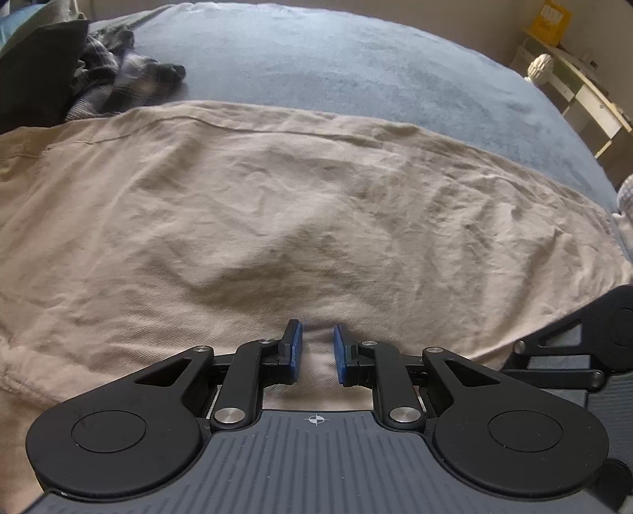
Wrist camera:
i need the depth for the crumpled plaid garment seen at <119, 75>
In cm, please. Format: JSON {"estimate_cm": 22.2}
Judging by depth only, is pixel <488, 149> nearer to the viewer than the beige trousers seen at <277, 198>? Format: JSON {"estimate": false}
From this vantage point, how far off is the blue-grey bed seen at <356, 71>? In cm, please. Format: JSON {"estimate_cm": 32.7}
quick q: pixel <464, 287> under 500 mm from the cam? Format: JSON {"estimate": true}
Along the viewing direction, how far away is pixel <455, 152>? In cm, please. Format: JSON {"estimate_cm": 28.0}
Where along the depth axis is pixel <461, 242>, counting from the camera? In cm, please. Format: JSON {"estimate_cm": 22.2}
